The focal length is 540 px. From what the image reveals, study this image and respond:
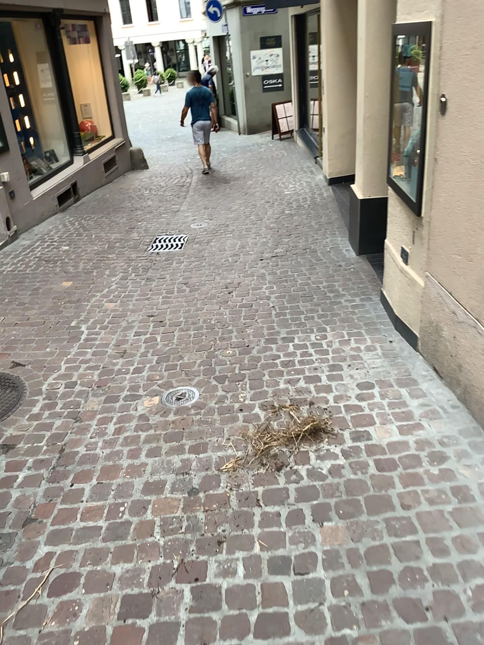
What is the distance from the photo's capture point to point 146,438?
2.57 metres

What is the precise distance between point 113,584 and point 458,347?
175cm

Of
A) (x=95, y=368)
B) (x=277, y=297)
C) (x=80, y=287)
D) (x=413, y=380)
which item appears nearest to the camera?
(x=413, y=380)

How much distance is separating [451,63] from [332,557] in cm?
196

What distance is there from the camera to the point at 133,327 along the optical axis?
378 cm

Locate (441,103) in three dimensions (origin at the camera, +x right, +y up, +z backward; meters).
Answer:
(0.87, 0.92, -2.33)

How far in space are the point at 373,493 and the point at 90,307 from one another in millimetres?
2793

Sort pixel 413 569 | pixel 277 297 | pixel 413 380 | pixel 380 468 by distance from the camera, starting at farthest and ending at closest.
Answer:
pixel 277 297
pixel 413 380
pixel 380 468
pixel 413 569

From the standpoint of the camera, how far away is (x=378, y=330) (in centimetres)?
340

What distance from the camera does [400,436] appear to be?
236 centimetres

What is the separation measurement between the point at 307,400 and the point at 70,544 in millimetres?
1278

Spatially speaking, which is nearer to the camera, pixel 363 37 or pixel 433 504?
pixel 433 504

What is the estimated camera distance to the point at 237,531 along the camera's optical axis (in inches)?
77.6

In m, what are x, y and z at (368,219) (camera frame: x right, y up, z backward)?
(1.06, 0.81, -4.50)

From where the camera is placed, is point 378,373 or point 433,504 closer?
point 433,504

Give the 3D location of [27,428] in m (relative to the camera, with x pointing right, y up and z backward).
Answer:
(-1.09, -0.58, -2.75)

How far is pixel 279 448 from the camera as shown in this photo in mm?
2385

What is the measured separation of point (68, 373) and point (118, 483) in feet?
3.78

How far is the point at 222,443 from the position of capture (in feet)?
8.09

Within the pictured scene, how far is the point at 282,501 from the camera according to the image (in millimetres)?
2086

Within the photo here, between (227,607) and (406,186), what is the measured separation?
2.40 meters

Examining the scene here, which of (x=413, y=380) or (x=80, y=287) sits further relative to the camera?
(x=80, y=287)

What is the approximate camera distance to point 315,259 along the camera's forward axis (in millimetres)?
4703
